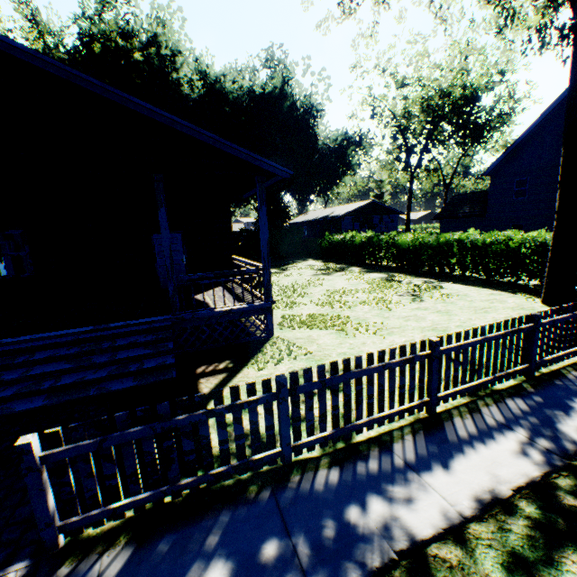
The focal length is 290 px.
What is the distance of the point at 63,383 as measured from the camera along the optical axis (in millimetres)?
5590

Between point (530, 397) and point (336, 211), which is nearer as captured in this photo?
point (530, 397)

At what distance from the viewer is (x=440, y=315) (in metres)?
9.52

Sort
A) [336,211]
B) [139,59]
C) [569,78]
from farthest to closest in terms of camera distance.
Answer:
[336,211], [139,59], [569,78]

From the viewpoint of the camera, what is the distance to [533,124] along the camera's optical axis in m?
21.4

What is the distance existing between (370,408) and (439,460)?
100 cm

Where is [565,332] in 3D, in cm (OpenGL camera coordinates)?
(562, -89, -584)

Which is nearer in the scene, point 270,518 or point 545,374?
point 270,518

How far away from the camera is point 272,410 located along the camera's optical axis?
361cm

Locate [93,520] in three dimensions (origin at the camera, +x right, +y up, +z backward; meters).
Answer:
(-2.02, -2.40, -2.99)

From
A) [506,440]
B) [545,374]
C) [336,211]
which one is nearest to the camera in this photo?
[506,440]

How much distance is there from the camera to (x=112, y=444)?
293 centimetres

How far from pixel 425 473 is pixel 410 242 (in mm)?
17497

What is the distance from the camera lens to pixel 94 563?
8.86 ft

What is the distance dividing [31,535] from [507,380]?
23.8 ft

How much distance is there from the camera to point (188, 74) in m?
36.5

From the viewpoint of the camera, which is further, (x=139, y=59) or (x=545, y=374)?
(x=139, y=59)

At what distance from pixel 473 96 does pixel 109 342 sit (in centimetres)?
4533

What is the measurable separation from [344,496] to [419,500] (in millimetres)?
799

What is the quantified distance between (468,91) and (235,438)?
153 ft

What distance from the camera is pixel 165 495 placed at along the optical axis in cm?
323

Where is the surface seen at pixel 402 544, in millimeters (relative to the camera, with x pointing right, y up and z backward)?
(1073, -2405, -2715)

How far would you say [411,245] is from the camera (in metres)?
18.4
